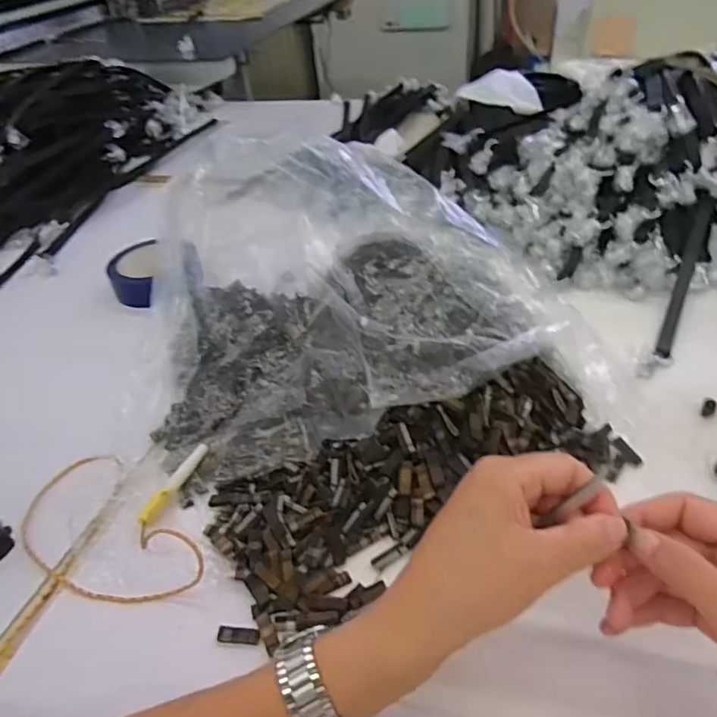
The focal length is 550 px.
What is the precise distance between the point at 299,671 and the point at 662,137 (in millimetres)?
679

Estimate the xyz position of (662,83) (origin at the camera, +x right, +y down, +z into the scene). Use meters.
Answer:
(0.380, -0.343, 0.693)

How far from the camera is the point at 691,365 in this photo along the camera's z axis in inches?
21.41

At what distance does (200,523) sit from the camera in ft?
1.493

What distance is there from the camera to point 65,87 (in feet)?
3.554

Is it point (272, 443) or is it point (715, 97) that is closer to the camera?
point (272, 443)

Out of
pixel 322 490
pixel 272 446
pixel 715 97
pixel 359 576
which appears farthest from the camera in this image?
pixel 715 97

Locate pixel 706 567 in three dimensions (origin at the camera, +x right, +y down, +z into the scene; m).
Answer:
(0.183, 0.110, 0.292)

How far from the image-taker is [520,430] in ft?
1.538

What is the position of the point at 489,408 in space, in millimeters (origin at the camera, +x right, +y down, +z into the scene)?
(110, 42, 467)

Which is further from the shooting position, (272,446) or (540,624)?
(272,446)

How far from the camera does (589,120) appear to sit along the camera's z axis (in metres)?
0.702

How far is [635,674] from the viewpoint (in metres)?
0.345

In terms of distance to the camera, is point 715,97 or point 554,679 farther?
point 715,97

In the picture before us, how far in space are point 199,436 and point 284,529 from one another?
0.129 m

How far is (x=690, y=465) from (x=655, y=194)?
0.336 meters

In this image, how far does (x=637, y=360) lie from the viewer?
1.758 ft

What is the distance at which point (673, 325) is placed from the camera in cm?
58.7

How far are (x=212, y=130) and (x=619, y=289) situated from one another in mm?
891

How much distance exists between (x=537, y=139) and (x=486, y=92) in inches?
8.94

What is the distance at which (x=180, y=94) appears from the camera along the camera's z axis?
1.218 meters

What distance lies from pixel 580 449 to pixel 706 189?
400 millimetres

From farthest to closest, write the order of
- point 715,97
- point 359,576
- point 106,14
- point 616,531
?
point 106,14 > point 715,97 > point 359,576 > point 616,531
